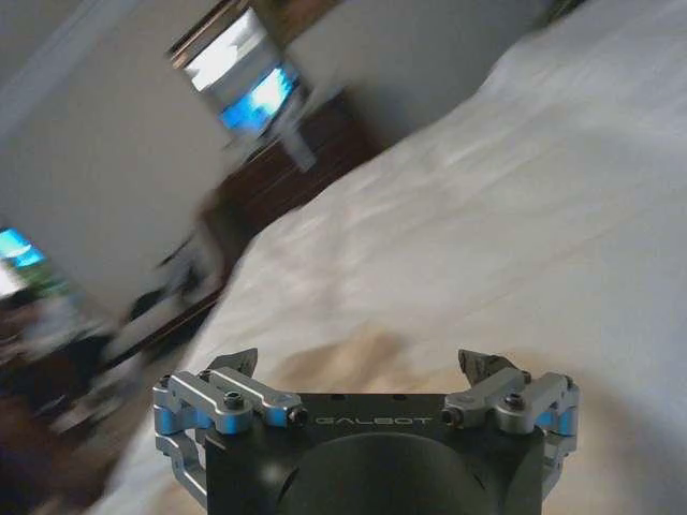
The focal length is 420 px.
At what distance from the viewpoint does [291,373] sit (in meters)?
0.527

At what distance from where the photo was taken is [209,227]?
3.067m

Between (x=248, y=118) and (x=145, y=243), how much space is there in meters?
1.570

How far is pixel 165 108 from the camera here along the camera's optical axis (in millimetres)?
3415

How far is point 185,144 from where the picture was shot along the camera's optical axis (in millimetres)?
3526

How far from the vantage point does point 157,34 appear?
10.445 ft

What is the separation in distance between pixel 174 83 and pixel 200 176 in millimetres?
762

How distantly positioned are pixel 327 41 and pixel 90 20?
1.799 m

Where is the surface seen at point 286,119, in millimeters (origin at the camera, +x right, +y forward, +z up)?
(-380, 2969, 1000)

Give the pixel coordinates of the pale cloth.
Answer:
[323,359]

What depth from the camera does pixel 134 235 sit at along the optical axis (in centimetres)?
390.2

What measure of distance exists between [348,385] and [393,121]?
3.180 m

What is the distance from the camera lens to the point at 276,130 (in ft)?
9.950

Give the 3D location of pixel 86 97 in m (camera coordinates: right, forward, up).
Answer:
(-2.077, 3.404, 1.343)

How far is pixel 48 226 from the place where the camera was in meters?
3.914
